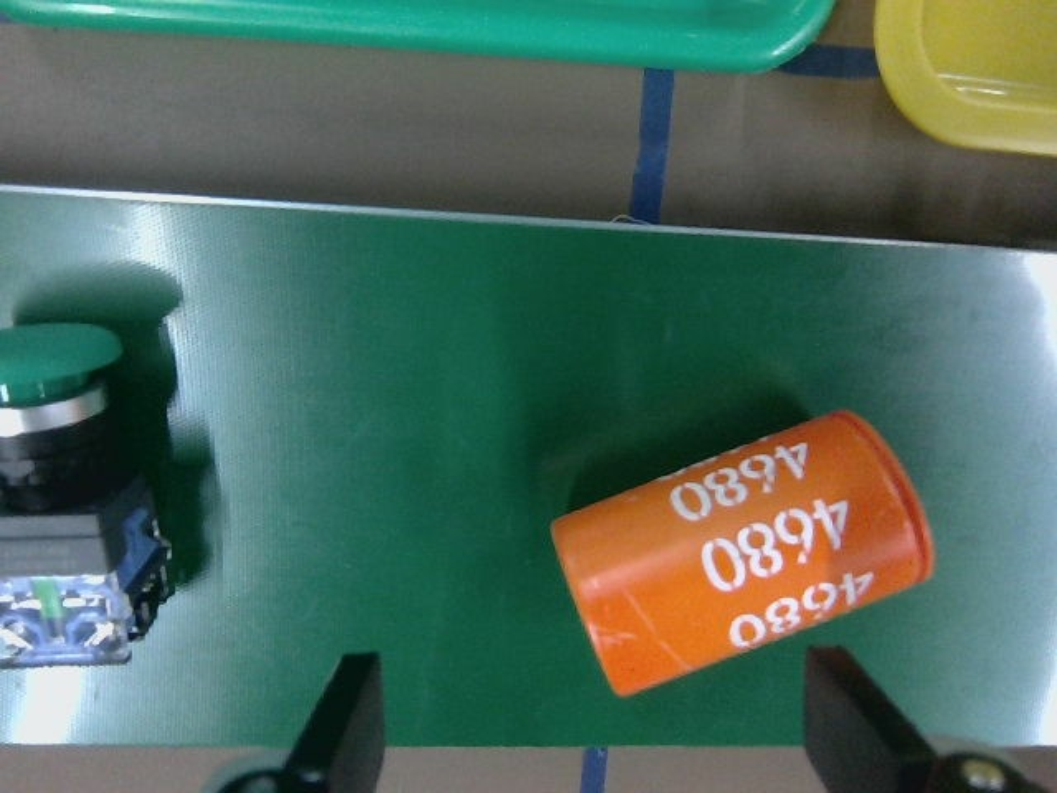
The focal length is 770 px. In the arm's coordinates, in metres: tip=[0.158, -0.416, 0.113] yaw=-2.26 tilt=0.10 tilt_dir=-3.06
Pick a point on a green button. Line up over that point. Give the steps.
Green button: at (50, 362)
Spot straight below the gripper: (580, 641)
Offset right in the picture: about -0.114 m
Offset up in the picture: about 0.066 m
Picture right, in the arm's axes = (cos(yaw), sin(yaw)) = (cos(-2.26), sin(-2.26)) = (-0.636, -0.772)
Picture up, in the arm's axes = (-sin(yaw), cos(yaw)) = (0.772, -0.636)
Move = offset right * picture right + offset up * picture up = -0.114 * (-0.636, -0.772) + 0.066 * (0.772, -0.636) = (0.123, 0.046) m
New position = tip + move = (0.158, -0.416) + (0.123, 0.046) = (0.281, -0.370) m
Length of the move = sqrt(0.123^2 + 0.046^2) = 0.131 m
Lined up already (within 0.02 m)? 0.131 >= 0.02, so no
